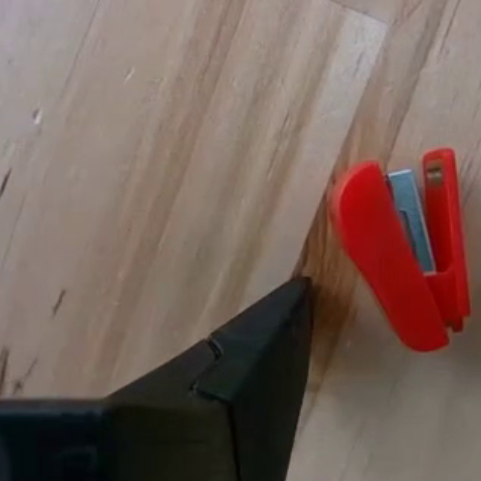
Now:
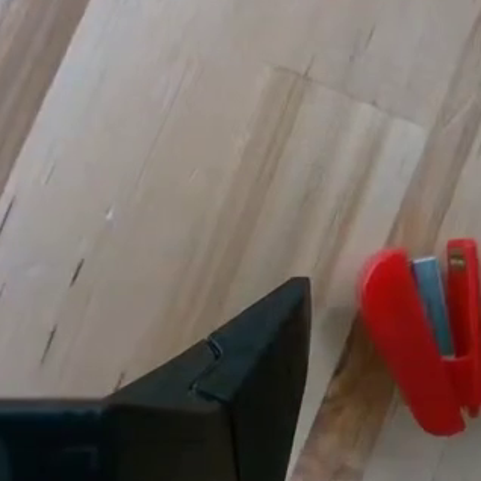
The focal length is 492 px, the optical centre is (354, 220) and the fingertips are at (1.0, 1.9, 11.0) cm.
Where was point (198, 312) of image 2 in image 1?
[143, 225]
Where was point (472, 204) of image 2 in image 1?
[434, 106]
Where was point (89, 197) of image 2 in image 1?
[13, 99]
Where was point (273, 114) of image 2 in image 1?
[216, 6]
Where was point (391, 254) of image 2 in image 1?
[362, 168]
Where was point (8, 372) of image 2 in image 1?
out of view
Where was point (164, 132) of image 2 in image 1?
[94, 25]
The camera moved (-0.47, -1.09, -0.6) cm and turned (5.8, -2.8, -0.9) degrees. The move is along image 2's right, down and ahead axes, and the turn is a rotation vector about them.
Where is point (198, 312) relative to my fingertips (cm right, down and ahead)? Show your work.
Same point in image 1: (143, 225)
Lens distortion: small
Corrected for the turn = (143, 225) rotated by (-5.8, 2.8, 0.9) degrees = (169, 271)
Parallax in y = 271 - 312 = -41 px
Pixels from centre = 271 - 220 = 51 px
Depth = (focal length * move down - pixels from centre * move ahead) / parallax = (492 * (-1.09) - 51 * (-0.6)) / (-41) = (-536.28 - (-30.6)) / (-41) = -505.68 / (-41) = 12.3 cm
Right of the camera = (x - centre x) * depth / focal length = (198 - 354) * 12.3 / 492 = -3.9 cm
Down from the camera = (y - centre y) * depth / focal length = (312 - 220) * 12.3 / 492 = 2.3 cm
Offset = (right, down, depth) - fingertips = (-3.9, 2.3, 12.3) - (1.0, 1.9, 11.0) = (-4.9, 0.4, 1.3) cm
Would closing now pinch that exact spot? maybe
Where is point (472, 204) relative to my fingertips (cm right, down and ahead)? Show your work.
Same point in image 1: (434, 106)
Lens distortion: small
Corrected for the turn = (434, 106) rotated by (-5.8, 2.8, 0.9) degrees = (459, 158)
Parallax in y = 158 - 204 = -46 px
Pixels from centre = 158 - 220 = -62 px
Depth = (focal length * move down - pixels from centre * move ahead) / parallax = (492 * (-1.09) - (-62) * (-0.6)) / (-46) = (-536.28 - 37.2) / (-46) = -573.48 / (-46) = 12.5 cm
Right of the camera = (x - centre x) * depth / focal length = (472 - 354) * 12.5 / 492 = 3.0 cm
Down from the camera = (y - centre y) * depth / focal length = (204 - 220) * 12.5 / 492 = -0.4 cm
Offset = (right, down, depth) - fingertips = (3.0, -0.4, 12.5) - (1.0, 1.9, 11.0) = (2.0, -2.3, 1.5) cm
Would closing now pinch that exact spot? no
